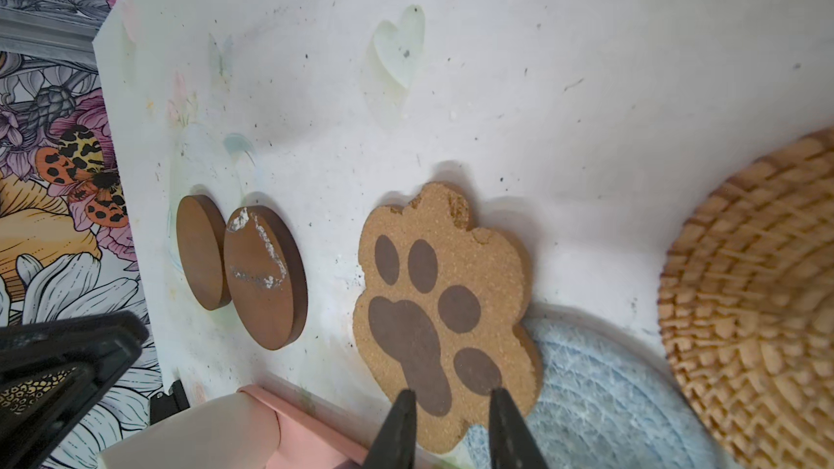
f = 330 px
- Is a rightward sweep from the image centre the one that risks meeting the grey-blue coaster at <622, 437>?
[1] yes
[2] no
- [1]
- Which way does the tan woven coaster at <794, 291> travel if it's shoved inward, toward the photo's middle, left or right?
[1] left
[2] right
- [1]
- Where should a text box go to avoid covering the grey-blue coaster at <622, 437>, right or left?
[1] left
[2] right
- [1]
